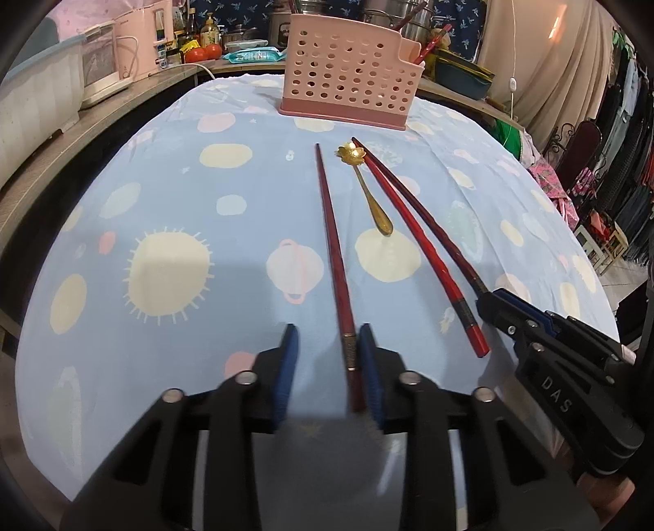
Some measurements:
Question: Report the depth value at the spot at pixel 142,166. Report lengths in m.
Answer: 0.194 m

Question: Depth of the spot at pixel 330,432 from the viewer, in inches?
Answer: 3.8 in

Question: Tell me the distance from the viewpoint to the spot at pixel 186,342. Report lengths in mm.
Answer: 112 mm

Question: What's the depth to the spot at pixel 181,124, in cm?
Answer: 25.2 cm

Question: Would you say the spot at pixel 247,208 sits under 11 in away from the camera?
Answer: yes

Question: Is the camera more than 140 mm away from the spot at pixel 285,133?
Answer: yes

